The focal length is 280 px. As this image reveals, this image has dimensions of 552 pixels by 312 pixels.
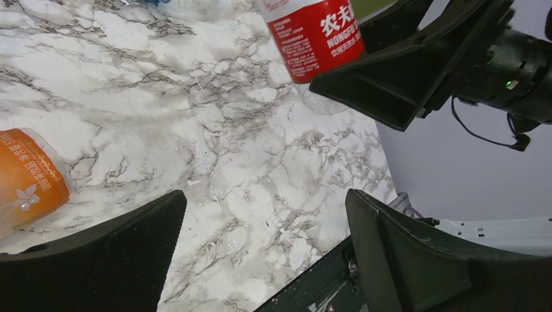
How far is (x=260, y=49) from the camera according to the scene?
491mm

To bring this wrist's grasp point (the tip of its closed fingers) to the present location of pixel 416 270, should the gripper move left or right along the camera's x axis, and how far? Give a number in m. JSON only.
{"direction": "right", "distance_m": 0.045}

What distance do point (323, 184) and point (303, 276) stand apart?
0.564 ft

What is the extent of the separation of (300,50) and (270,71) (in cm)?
29.6

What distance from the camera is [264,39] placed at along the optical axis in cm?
50.7

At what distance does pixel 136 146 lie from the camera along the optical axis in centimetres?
29.5

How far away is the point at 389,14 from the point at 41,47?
310mm

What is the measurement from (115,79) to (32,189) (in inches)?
6.17

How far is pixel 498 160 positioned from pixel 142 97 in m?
0.782

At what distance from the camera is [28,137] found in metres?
0.186

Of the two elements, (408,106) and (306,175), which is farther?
(306,175)

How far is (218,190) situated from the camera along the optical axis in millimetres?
358

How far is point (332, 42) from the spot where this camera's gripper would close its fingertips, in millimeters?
128

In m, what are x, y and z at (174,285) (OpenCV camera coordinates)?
(-0.108, 0.131, 0.291)

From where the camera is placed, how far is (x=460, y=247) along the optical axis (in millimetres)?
73

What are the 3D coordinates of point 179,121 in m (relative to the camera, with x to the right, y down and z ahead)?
(-0.119, -0.045, 0.339)

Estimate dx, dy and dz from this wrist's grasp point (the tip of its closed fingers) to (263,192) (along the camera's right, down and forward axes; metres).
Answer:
(-0.014, 0.029, 0.267)

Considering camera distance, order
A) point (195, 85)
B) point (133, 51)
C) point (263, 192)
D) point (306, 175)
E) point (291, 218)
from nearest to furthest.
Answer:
point (133, 51)
point (195, 85)
point (263, 192)
point (291, 218)
point (306, 175)

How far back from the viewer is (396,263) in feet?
0.294

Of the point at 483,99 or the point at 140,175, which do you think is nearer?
the point at 483,99

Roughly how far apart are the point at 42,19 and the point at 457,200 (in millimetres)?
886

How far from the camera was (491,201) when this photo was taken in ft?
2.301

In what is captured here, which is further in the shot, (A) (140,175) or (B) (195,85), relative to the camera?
(B) (195,85)

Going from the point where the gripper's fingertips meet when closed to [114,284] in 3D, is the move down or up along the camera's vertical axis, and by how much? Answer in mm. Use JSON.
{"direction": "down", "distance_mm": 19}

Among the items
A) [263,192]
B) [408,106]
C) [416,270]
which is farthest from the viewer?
[263,192]

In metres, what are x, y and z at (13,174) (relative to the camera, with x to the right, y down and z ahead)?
(-0.162, 0.009, 0.170)

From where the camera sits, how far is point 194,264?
31.2 centimetres
